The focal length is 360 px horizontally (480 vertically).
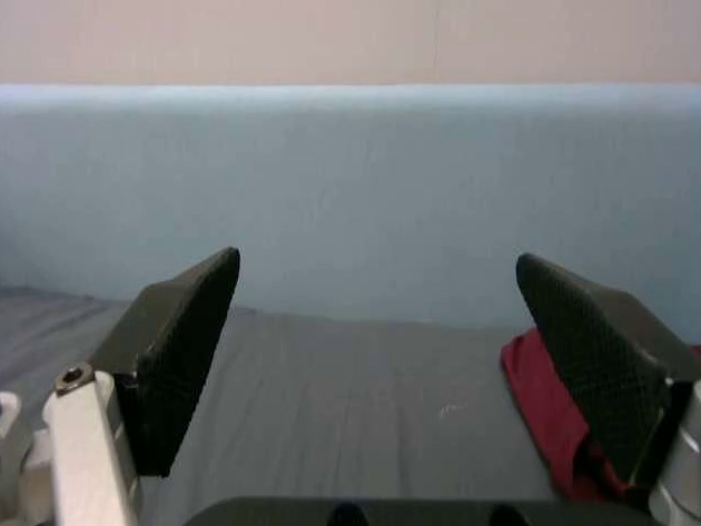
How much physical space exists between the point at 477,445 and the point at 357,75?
65.1cm

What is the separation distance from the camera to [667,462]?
0.078 meters

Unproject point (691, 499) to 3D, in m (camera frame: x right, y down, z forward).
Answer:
(0.069, 0.036, 0.073)

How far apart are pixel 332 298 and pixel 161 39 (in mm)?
625

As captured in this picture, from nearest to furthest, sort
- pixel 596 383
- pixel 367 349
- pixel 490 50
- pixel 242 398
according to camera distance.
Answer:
pixel 596 383 → pixel 242 398 → pixel 367 349 → pixel 490 50

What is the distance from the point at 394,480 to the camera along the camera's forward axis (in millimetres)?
395

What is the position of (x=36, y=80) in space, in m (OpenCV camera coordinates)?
(-0.808, -0.351, 0.919)

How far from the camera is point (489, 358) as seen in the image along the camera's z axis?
1.945 feet

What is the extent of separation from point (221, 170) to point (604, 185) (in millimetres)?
771

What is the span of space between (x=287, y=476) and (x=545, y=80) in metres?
0.798

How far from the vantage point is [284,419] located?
46.6cm

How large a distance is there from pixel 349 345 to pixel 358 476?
0.777 feet

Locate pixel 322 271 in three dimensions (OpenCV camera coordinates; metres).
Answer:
(-0.062, 0.015, 0.784)

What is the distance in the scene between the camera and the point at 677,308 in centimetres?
71.3

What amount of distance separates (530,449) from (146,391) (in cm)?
46.2

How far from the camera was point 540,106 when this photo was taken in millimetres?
690

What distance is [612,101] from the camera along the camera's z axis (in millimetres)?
679

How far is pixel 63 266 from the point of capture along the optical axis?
2.832 feet

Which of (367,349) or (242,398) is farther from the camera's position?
(367,349)

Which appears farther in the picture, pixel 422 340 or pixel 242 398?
pixel 422 340

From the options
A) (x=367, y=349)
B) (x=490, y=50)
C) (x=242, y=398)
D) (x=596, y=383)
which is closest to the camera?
(x=596, y=383)

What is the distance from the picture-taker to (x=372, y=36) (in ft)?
2.680

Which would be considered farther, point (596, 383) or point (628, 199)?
point (628, 199)
